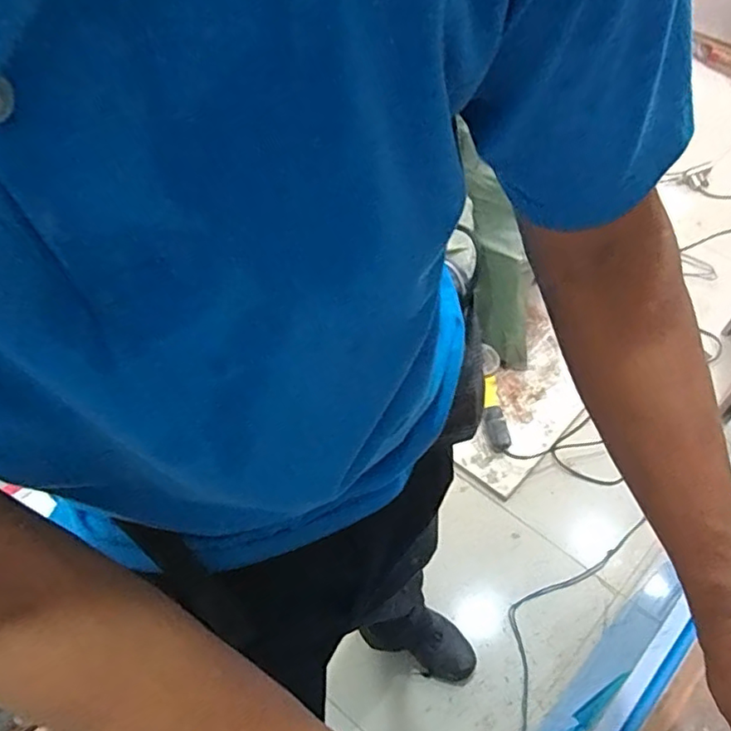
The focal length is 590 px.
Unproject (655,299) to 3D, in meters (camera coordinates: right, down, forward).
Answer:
(0.171, -0.038, 0.334)

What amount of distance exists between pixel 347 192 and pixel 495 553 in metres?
1.263

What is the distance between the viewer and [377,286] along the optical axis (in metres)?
0.297

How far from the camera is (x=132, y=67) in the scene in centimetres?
18.8

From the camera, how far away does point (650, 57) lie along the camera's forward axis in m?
0.255

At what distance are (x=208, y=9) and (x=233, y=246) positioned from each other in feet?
0.237

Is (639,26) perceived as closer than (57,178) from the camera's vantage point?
No

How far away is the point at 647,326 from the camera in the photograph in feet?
1.095

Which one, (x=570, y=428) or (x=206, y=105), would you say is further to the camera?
(x=570, y=428)

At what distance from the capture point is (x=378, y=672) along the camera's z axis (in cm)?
118.1

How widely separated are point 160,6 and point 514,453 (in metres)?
1.421

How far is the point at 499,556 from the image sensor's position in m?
1.341

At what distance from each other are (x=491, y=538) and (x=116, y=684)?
3.931 feet

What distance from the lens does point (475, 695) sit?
3.732 feet

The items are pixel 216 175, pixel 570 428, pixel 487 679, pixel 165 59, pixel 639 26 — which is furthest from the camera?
pixel 570 428

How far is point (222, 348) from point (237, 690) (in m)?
0.195

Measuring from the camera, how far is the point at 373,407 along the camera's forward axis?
35.0 cm

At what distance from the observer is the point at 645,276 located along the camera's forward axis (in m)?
0.335

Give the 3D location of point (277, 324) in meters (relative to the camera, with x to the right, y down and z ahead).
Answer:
(-0.034, -0.014, 0.275)

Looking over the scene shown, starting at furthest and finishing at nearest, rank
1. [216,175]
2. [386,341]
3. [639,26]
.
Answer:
[386,341] > [639,26] > [216,175]

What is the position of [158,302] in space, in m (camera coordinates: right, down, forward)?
(-0.070, -0.018, 0.235)

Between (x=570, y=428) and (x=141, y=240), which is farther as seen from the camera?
(x=570, y=428)

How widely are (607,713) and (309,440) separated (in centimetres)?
41.2
